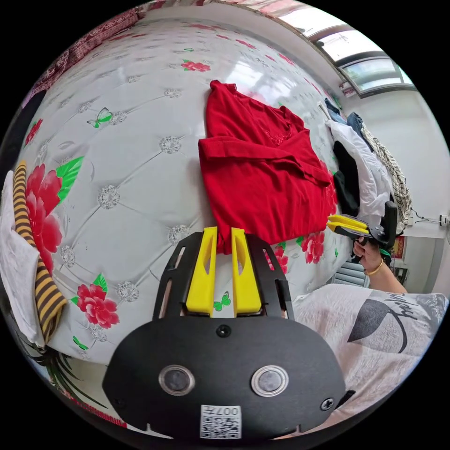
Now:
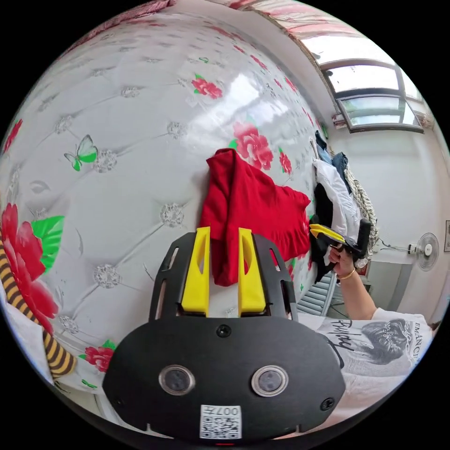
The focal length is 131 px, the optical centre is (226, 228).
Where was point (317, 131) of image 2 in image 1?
[326, 99]
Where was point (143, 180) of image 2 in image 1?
[146, 124]
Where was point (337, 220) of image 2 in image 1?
[363, 174]
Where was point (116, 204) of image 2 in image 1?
[124, 141]
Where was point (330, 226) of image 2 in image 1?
[357, 184]
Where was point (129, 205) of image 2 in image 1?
[134, 140]
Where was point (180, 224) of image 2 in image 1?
[178, 151]
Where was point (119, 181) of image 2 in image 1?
[128, 127]
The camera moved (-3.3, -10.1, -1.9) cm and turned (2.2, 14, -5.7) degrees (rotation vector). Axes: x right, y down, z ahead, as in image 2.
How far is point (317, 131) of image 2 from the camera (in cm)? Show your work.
In image 1: (326, 99)
Lens distortion: too large to triangulate
Depth by eye ~ 74.9 cm
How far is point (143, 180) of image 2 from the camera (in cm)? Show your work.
In image 1: (146, 124)
Lens distortion: too large to triangulate
Depth by eye ~ 12.7 cm
